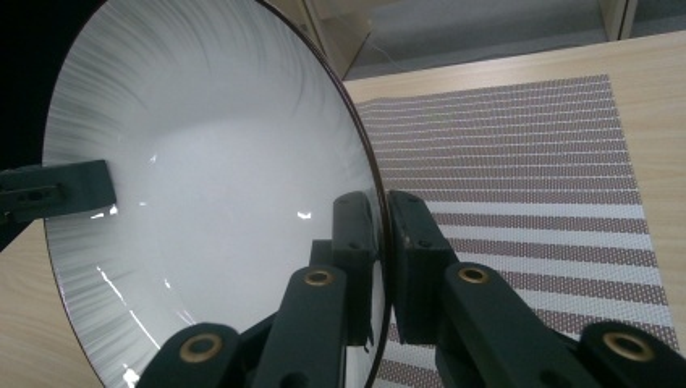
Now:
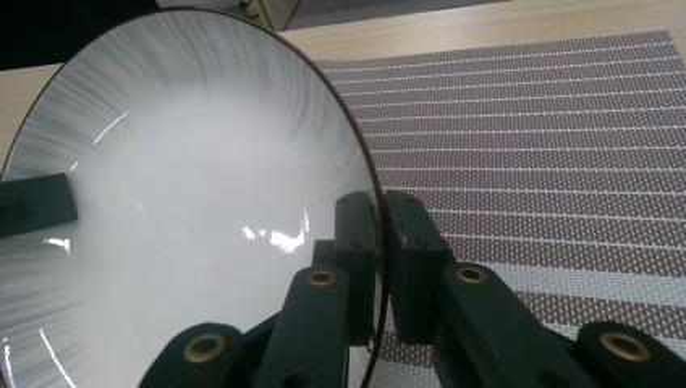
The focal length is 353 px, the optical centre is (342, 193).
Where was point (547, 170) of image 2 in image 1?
[520, 155]
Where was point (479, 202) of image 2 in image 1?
[478, 173]
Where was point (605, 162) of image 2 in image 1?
[555, 149]
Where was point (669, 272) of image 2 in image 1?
[579, 202]
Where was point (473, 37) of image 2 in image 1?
[484, 80]
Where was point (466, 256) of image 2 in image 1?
[467, 199]
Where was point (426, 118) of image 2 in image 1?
[449, 129]
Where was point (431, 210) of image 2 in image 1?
[448, 178]
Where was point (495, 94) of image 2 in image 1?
[495, 114]
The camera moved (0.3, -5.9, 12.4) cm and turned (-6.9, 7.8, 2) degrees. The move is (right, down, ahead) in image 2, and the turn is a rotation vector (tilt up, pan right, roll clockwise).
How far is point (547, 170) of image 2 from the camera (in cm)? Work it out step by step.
Match in image 1: (520, 155)
Lens distortion: small
Corrected for the turn = (520, 155) rotated by (6.9, -7.8, -2) degrees = (464, 109)
Shift in x = 464 - 547 = -83 px
Pixels from centre = 464 - 342 = 122 px
Depth = (focal length · move right - pixels from centre · move ahead) / shift = (353 · 0.3 - 122 · 12.4) / (-83) = (105.9 - 1512.8) / (-83) = -1406.9 / (-83) = 17.0 cm
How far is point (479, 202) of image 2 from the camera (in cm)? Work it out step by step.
Match in image 1: (478, 173)
Lens distortion: small
Corrected for the turn = (478, 173) rotated by (6.9, -7.8, -2) degrees = (425, 128)
Shift in y = 128 - 202 = -74 px
Pixels from centre = 128 - 193 = -65 px
Depth = (focal length · move down - pixels from centre · move ahead) / shift = (353 · (-5.9) - (-65) · 12.4) / (-74) = (-2082.7 - (-806)) / (-74) = -1276.7 / (-74) = 17.3 cm
